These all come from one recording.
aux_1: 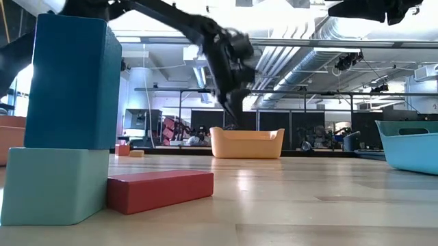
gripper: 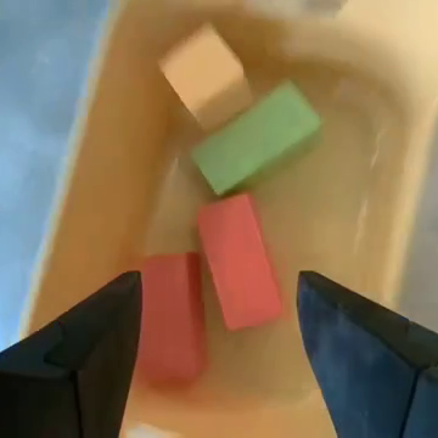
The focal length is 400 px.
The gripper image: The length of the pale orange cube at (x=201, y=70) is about 1.6 in.
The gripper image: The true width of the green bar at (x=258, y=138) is 1.1 in.
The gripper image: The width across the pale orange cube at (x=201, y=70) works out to 1.2 in.
